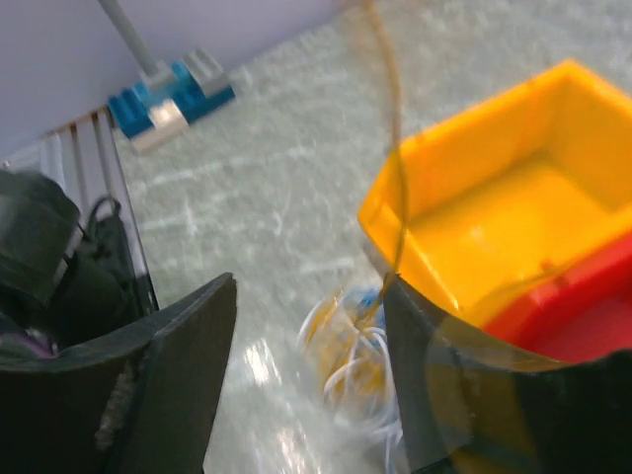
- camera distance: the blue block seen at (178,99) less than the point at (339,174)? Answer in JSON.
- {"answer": false}
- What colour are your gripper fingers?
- Black
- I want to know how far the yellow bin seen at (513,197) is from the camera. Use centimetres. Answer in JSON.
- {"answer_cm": 30.5}
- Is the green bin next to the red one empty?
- The bin next to the red one is yellow-orange, not green.
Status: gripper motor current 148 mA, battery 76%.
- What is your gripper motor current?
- My gripper motor current is 148 mA.
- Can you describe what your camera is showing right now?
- I see my two dark gripper fingers over a grey surface, with a blurry, shiny item between them, open bins to the right, and some equipment to the left.
